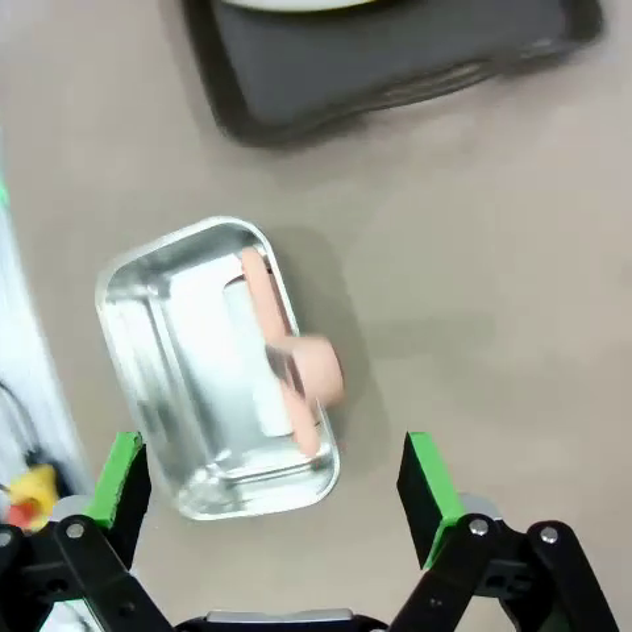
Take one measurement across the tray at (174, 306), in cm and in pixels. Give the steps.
Actual span ≈ 18.7 cm
Edge pixels: (170, 236), (261, 514)
Span in the image = √((261 - 170)² + (514 - 236)²) = 293 px
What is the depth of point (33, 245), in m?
0.389
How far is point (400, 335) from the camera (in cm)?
31.4
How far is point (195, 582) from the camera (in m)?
0.385
